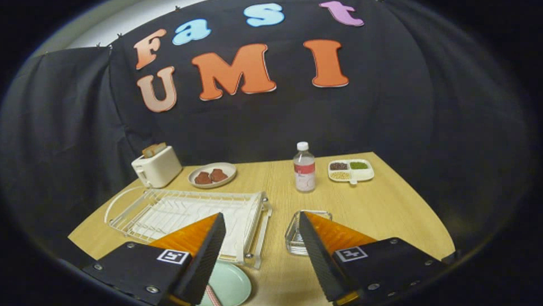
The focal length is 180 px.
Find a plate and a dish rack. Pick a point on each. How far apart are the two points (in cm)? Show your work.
Plate: at (224, 166), depth ~ 75.1 cm
Dish rack: at (164, 209), depth ~ 51.6 cm
Gap across the image ~ 22.0 cm
Depth gap = 75.1 - 51.6 = 23.5 cm
Straight-line distance = sqrt(gap across the image**2 + depth gap**2) = sqrt(22.0**2 + 23.5**2) = 32.2 cm
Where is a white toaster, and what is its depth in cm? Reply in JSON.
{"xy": [159, 169], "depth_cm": 65.2}
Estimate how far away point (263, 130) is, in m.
0.753
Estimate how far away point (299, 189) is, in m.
0.519
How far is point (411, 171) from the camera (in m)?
0.658
